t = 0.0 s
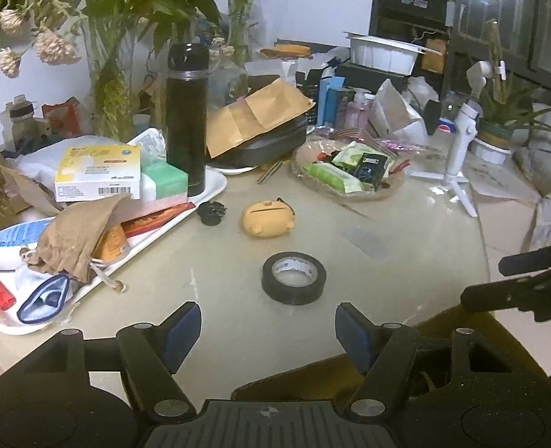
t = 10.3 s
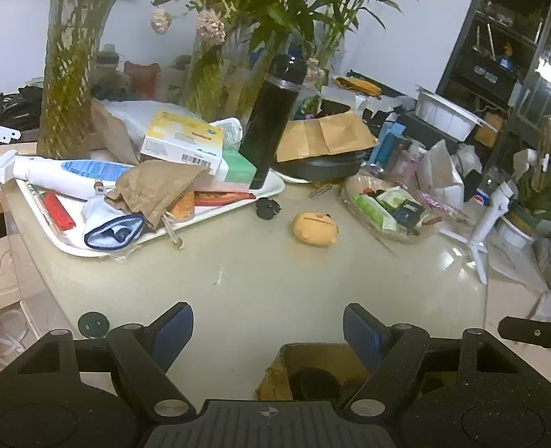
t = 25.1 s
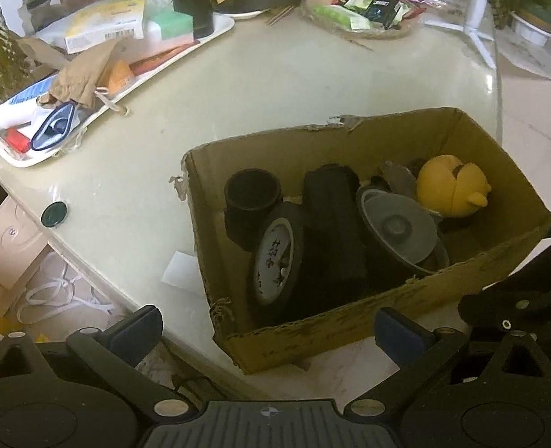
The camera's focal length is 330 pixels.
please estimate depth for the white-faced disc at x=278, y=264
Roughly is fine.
Along the camera's viewing axis, the white-faced disc at x=278, y=264 is 7 inches out.
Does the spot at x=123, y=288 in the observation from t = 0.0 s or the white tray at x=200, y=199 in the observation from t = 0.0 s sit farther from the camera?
In terms of distance to the camera, between the spot at x=123, y=288 in the observation from t = 0.0 s and the white tray at x=200, y=199 in the observation from t = 0.0 s the larger belongs to the white tray at x=200, y=199 in the observation from t = 0.0 s.
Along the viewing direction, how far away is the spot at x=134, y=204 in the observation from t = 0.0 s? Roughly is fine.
The range from the camera to the spot at x=134, y=204 in the observation from t = 0.0 s is 16 inches.
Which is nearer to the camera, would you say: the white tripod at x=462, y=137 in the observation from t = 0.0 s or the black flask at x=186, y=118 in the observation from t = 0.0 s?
Between the white tripod at x=462, y=137 in the observation from t = 0.0 s and the black flask at x=186, y=118 in the observation from t = 0.0 s, the one closer to the camera is the black flask.
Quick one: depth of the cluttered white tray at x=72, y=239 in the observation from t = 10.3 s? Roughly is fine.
Looking through the camera, the cluttered white tray at x=72, y=239 in the observation from t = 10.3 s is about 13 inches away.
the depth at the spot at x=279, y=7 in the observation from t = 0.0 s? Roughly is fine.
Seen from the camera, the spot at x=279, y=7 in the observation from t = 0.0 s lies at a depth of 53 inches.
